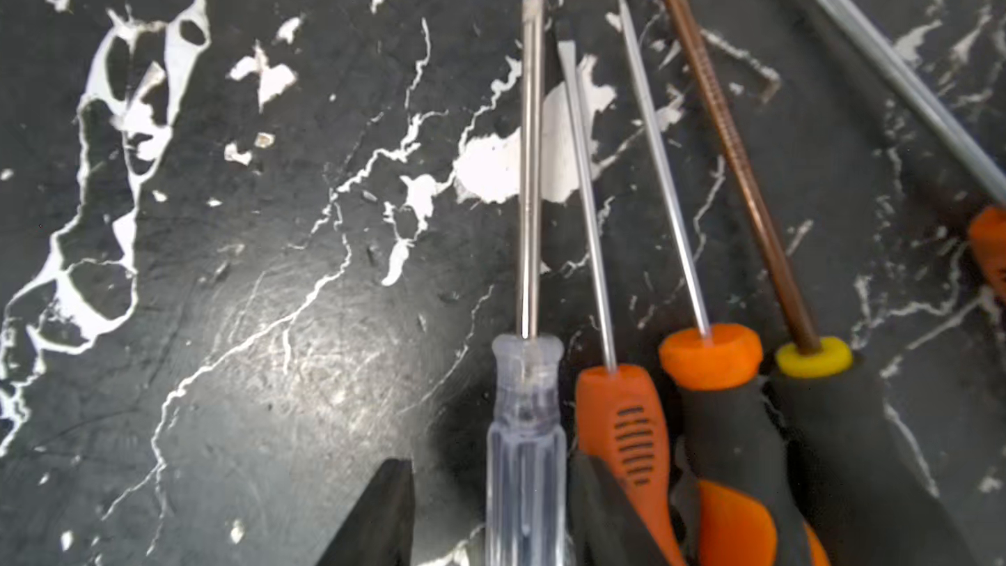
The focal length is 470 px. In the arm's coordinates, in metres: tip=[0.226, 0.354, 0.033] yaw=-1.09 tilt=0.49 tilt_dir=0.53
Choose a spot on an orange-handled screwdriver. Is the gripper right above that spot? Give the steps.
Orange-handled screwdriver: at (624, 420)
Spot straight below the gripper: (499, 455)
Gap right in the image ≈ 0.026 m
Gap up in the image ≈ 0.011 m
Image right, in the arm's axes = (cos(yaw), sin(yaw)) = (cos(-1.09), sin(-1.09)) = (0.462, -0.887)
Image up, in the arm's axes = (-sin(yaw), cos(yaw)) = (0.887, 0.462)
Move = gap right × image right + gap up × image up = 0.026 × (0.462, -0.887) + 0.011 × (0.887, 0.462) = (0.022, -0.018) m
Goal = tip + move = (0.226, 0.354) + (0.022, -0.018) = (0.248, 0.336) m
Distance to move = √(0.022² + (-0.018)²) = 0.028 m
Lined up (within 0.02 m)? 0.028 ≥ 0.02, so no
